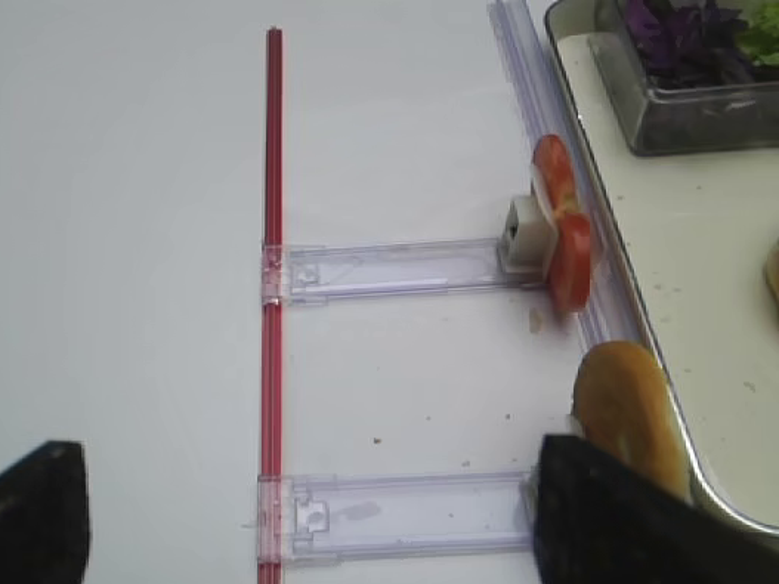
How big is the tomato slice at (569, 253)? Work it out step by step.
Actual span ~ 4.6 cm
Opposite edges: (569, 213), (569, 311)
Span in pixels = 311 - 213 = 98 px
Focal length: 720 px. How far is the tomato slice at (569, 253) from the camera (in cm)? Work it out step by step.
Depth = focal length * actual span / span in pixels = 720 * 4.6 / 98 = 33.8 cm
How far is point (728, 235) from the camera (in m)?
0.399
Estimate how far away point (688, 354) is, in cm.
36.1
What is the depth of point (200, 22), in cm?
54.1
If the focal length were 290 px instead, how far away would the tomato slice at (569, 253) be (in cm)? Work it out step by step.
Depth = focal length * actual span / span in pixels = 290 * 4.6 / 98 = 13.6 cm
